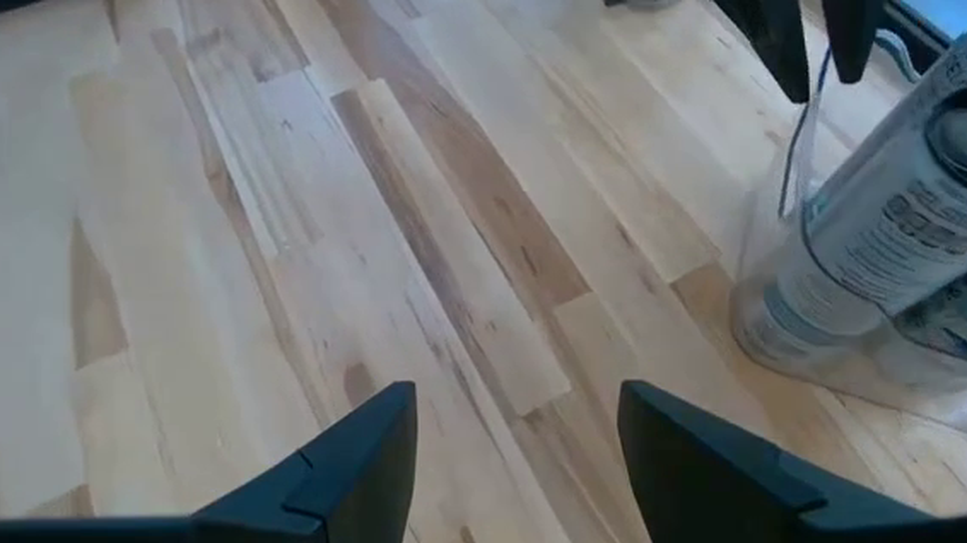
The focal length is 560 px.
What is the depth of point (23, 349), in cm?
33.5
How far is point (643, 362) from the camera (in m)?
0.328
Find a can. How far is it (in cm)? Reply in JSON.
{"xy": [913, 224], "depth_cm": 21.8}
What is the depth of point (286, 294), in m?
0.349
